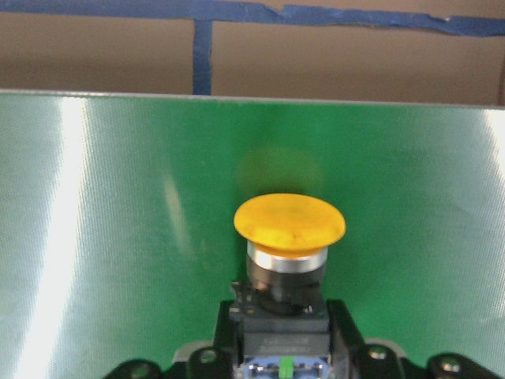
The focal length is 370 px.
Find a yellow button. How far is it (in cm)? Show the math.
Pixel: (289, 225)
Edges: (234, 225), (345, 225)
Size in pixels = 345 - 234 = 111 px
Physical size ≈ 4.2 cm
Depth = focal length * physical size / size in pixels = 370 * 4.2 / 111 = 14.0 cm
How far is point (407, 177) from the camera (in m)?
0.150
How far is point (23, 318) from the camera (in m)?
0.159
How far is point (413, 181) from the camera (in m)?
0.151
